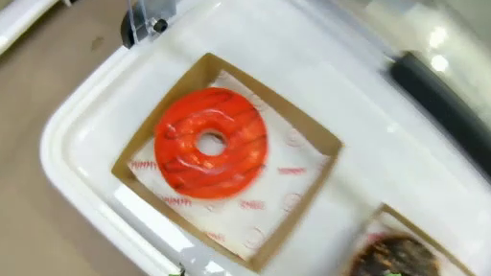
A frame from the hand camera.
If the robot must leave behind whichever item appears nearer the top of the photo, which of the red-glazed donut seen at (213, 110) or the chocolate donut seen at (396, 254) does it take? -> The chocolate donut.
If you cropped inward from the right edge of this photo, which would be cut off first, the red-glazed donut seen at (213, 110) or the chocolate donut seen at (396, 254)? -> The chocolate donut.
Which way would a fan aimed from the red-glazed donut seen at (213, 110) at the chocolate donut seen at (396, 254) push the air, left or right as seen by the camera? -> Right.
